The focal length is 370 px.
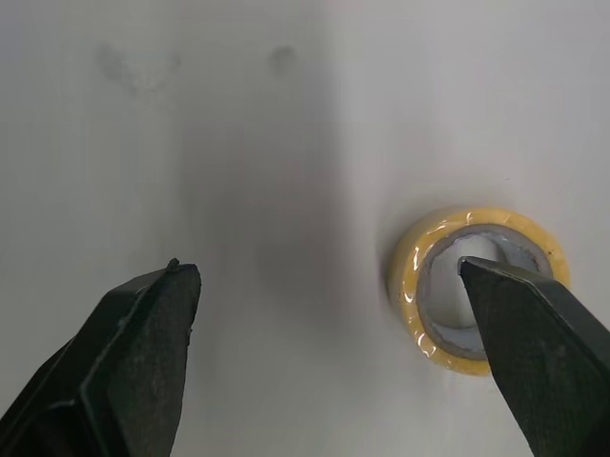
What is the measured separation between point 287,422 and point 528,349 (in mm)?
68

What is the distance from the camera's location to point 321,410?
108 mm

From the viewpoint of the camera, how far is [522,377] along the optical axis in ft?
0.236

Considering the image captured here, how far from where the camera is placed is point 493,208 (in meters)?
0.100

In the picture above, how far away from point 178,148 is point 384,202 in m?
0.061

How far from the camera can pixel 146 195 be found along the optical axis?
108mm

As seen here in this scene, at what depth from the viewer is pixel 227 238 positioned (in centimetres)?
10.7

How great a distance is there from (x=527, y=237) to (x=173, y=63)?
110 millimetres

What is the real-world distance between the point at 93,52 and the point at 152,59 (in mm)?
17

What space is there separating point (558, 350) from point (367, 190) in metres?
0.061

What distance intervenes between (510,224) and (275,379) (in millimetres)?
78

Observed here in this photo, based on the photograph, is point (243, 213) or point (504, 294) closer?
point (504, 294)

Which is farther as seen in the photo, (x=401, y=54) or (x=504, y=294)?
(x=401, y=54)

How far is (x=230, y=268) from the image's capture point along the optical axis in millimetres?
107

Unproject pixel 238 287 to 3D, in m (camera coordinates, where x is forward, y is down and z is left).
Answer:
(0.108, 0.016, 0.019)

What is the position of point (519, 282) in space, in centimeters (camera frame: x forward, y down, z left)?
(7.2, 1.0, -4.2)

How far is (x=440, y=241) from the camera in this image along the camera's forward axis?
0.099 metres

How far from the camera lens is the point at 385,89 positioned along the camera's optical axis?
0.106 m

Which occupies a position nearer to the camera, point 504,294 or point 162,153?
point 504,294

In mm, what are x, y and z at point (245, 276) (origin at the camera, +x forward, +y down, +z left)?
(108, 13, 17)

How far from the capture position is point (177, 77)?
0.350ft
